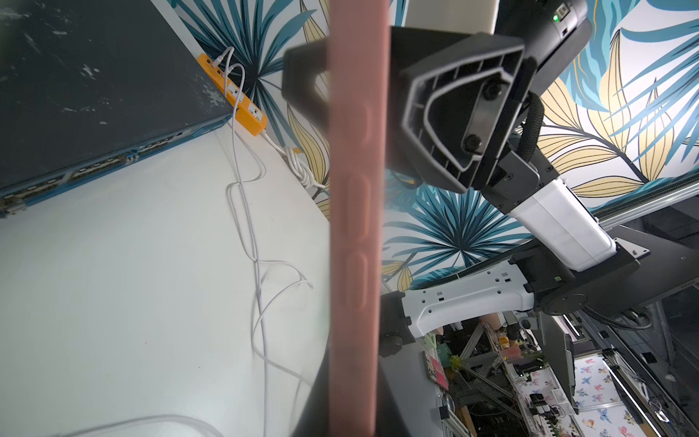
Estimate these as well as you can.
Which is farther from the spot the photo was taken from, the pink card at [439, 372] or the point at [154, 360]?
The pink card at [439, 372].
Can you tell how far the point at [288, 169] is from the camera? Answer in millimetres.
Approximately 610mm.
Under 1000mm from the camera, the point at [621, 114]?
Yes.
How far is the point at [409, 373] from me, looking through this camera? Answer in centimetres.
Approximately 67.8cm.
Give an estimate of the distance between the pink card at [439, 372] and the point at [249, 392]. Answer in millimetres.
Approximately 776mm.
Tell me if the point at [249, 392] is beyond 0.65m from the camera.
No.
